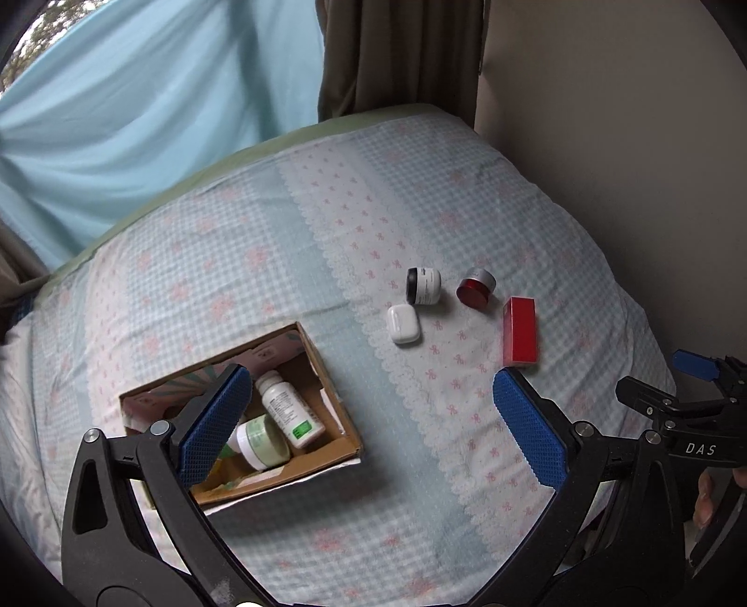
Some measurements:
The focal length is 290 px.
the white earbud case est. width (cm):
4.5
the red jar or the white pill bottle in front:
white pill bottle
range the red box at (518, 330) to the cardboard box at (333, 406) (cm):
27.6
estimated 3D distance, the white earbud case at (403, 323) to the black lid at (412, 286) (cm):
5.4
